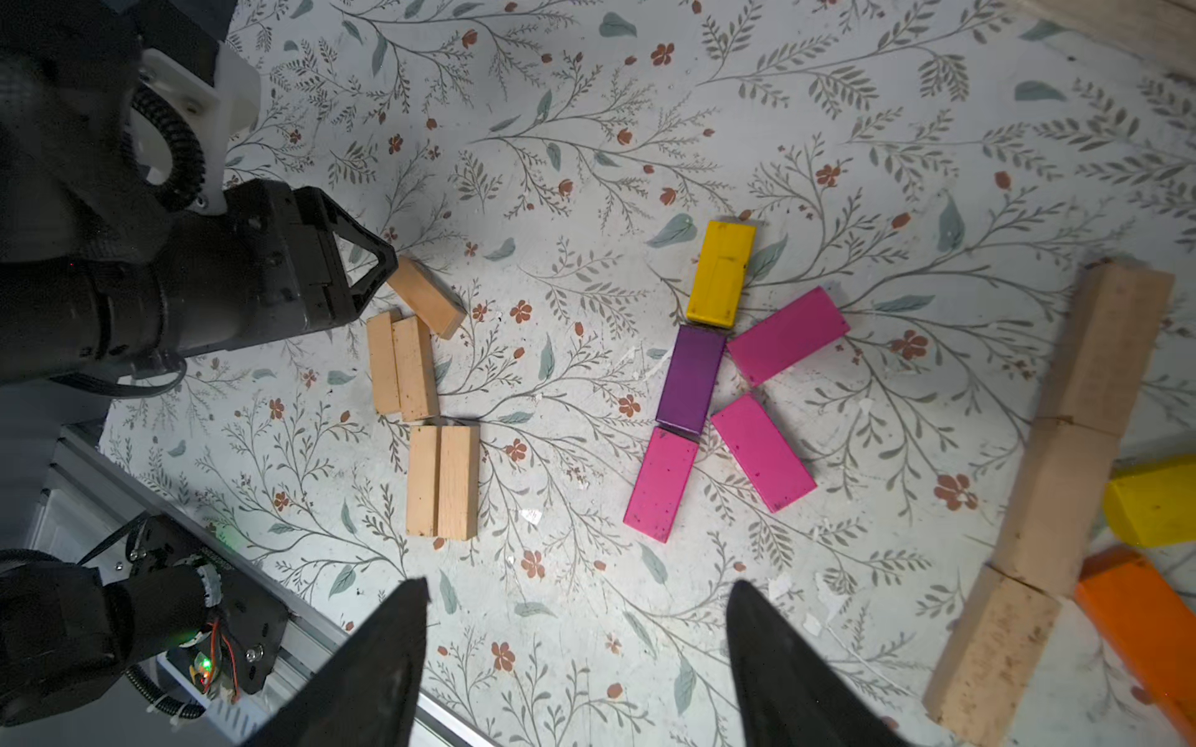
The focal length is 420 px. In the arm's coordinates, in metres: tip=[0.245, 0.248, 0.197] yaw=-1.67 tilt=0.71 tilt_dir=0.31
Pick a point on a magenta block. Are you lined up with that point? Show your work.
Magenta block: at (661, 485)
Where the gripper would land if lowered straight down: (671, 506)
Gap right in the image ≈ -0.005 m
Gap up in the image ≈ 0.012 m
Image right, in the arm's axes = (cos(yaw), sin(yaw)) = (cos(-1.67), sin(-1.67)) = (-0.099, -0.995)
Image up, in the arm's axes = (-sin(yaw), cos(yaw)) = (0.995, -0.099)
Move = gap right × image right + gap up × image up = -0.005 × (-0.099, -0.995) + 0.012 × (0.995, -0.099) = (0.012, 0.004) m
Target = tip + move = (0.245, 0.248) + (0.012, 0.004) = (0.257, 0.252) m
Length of the move = √(0.012² + 0.004²) = 0.013 m
Lined up (within 0.02 m)? 0.013 < 0.02, so yes
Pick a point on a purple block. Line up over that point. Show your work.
Purple block: at (690, 377)
Where the gripper would land if lowered straight down: (671, 506)
Gap right in the image ≈ 0.014 m
Gap up in the image ≈ 0.074 m
Image right, in the arm's axes = (cos(yaw), sin(yaw)) = (cos(-1.67), sin(-1.67)) = (-0.099, -0.995)
Image up, in the arm's axes = (-sin(yaw), cos(yaw)) = (0.995, -0.099)
Move = gap right × image right + gap up × image up = 0.014 × (-0.099, -0.995) + 0.074 × (0.995, -0.099) = (0.072, -0.021) m
Target = tip + move = (0.245, 0.248) + (0.072, -0.021) = (0.317, 0.227) m
Length of the move = √(0.072² + (-0.021)²) = 0.075 m
Lined up before the move (within 0.02 m)? 0.075 ≥ 0.02, so no
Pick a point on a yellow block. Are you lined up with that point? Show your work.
Yellow block: at (719, 273)
Where the gripper would land if lowered straight down: (671, 506)
Gap right in the image ≈ 0.034 m
Gap up in the image ≈ 0.133 m
Image right, in the arm's axes = (cos(yaw), sin(yaw)) = (cos(-1.67), sin(-1.67)) = (-0.099, -0.995)
Image up, in the arm's axes = (-sin(yaw), cos(yaw)) = (0.995, -0.099)
Move = gap right × image right + gap up × image up = 0.034 × (-0.099, -0.995) + 0.133 × (0.995, -0.099) = (0.129, -0.047) m
Target = tip + move = (0.245, 0.248) + (0.129, -0.047) = (0.374, 0.201) m
Length of the move = √(0.129² + (-0.047)²) = 0.137 m
Lined up (within 0.02 m)? 0.137 ≥ 0.02, so no
